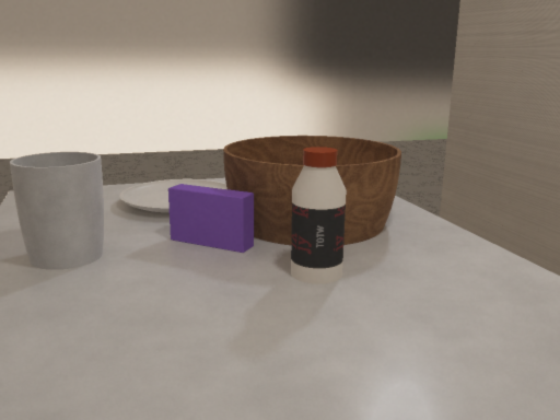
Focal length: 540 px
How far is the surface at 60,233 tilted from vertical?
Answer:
5°
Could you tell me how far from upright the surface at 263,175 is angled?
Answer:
2°
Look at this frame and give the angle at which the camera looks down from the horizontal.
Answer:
16°
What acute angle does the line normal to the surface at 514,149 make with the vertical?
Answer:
90°
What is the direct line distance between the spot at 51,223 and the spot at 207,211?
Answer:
15 centimeters
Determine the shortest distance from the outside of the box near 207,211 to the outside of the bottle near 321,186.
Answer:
6 centimeters
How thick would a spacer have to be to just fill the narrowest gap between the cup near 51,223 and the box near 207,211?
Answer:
7 centimeters
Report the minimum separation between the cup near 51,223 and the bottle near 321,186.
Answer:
19 centimeters
